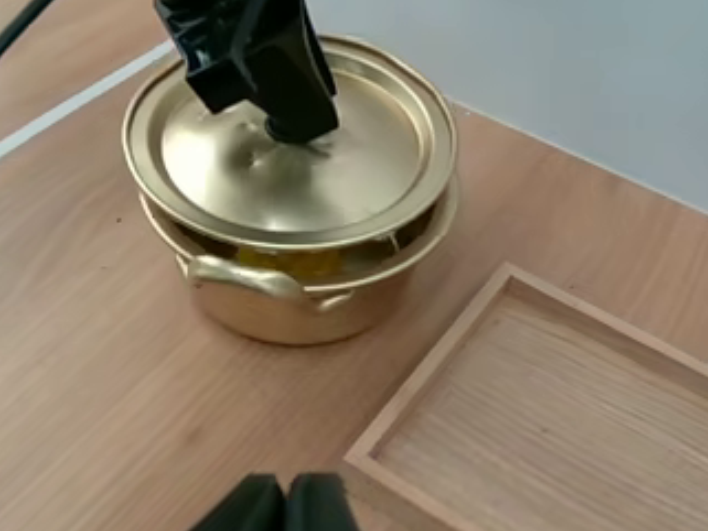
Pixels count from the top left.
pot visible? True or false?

true

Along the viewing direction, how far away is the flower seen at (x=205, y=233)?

no flower in view

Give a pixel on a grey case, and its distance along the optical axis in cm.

not in frame

